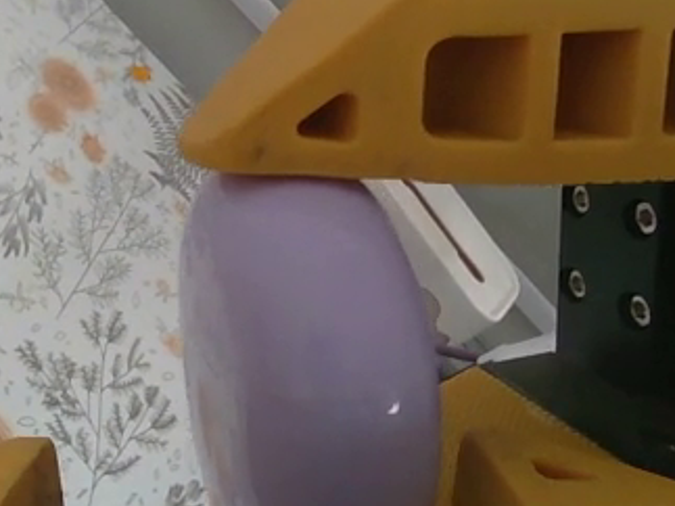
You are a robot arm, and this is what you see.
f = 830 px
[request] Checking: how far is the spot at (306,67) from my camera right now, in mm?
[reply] 81 mm
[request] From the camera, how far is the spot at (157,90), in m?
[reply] 0.644 m
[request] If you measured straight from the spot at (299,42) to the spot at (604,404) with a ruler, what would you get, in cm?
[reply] 8.6 cm
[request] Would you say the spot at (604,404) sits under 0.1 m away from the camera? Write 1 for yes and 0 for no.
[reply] 0
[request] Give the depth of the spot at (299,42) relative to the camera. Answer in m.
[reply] 0.086 m
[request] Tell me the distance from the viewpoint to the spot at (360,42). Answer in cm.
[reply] 8.0 cm
